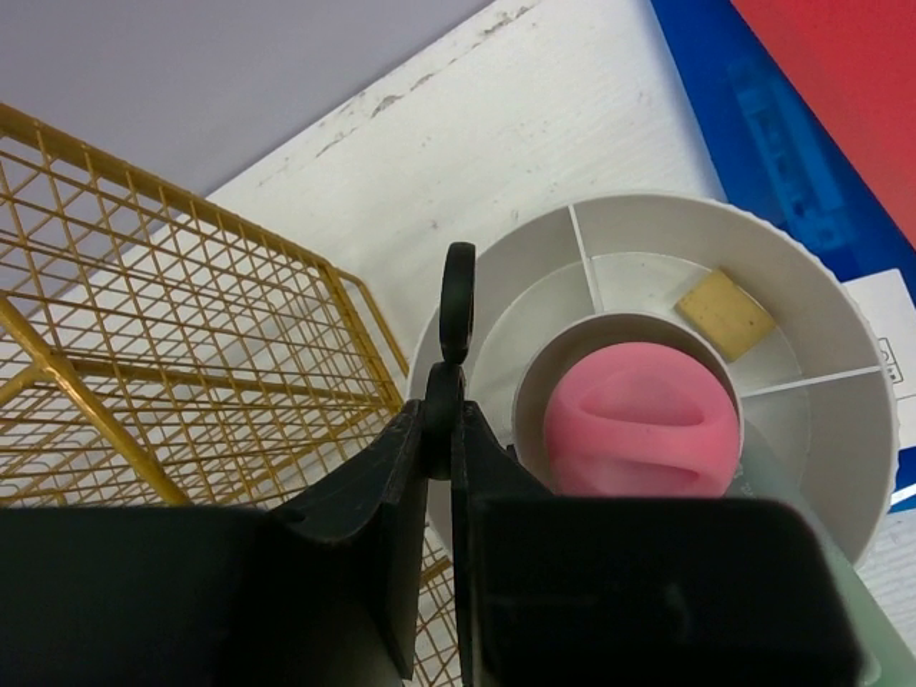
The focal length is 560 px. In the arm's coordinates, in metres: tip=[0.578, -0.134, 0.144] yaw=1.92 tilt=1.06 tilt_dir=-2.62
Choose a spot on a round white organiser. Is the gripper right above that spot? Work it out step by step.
Round white organiser: pixel (845, 430)
Where the gripper would land: (439, 412)
Offset right in the image ≈ 0.111 m
Offset up in the image ≈ -0.005 m
Image right, in the arm's axes = (cos(yaw), sin(yaw)) = (cos(1.92), sin(1.92)) = (-0.342, 0.940)
Image up, in the arm's axes = (-sin(yaw), cos(yaw)) = (-0.940, -0.342)
Move = offset right × image right + offset up × image up = 0.111 × (-0.342, 0.940) + (-0.005) × (-0.940, -0.342) = (-0.033, 0.106) m
Goal = tip + move = (0.578, -0.134) + (-0.033, 0.106) = (0.545, -0.028) m
Length of the move = √((-0.033)² + 0.106²) = 0.111 m
Lined up (within 0.02 m)? 0.111 ≥ 0.02, so no
